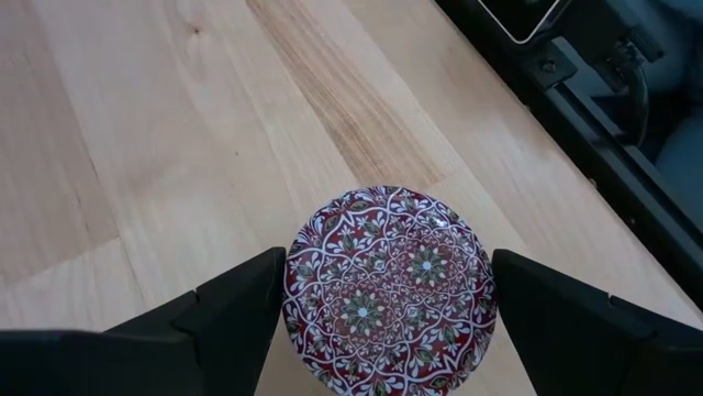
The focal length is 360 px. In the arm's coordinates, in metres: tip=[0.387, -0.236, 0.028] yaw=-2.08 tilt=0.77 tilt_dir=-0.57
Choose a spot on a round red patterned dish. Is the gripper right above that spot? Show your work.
Round red patterned dish: at (391, 309)
Spot straight below the gripper: (387, 263)
Error right in the image ≈ -0.001 m
Error up in the image ≈ -0.015 m
Image right, in the arm's axes = (cos(yaw), sin(yaw)) = (cos(-2.08), sin(-2.08)) = (-0.487, -0.873)
Image up, in the arm's axes = (-sin(yaw), cos(yaw)) = (0.873, -0.487)
Move = error right × image right + error up × image up = -0.001 × (-0.487, -0.873) + (-0.015) × (0.873, -0.487) = (-0.013, 0.008) m
Goal = tip + move = (0.387, -0.236) + (-0.013, 0.008) = (0.374, -0.228) m
Distance to move = √((-0.013)² + 0.008²) = 0.015 m
Lined up (within 0.02 m)? 0.015 < 0.02, so yes
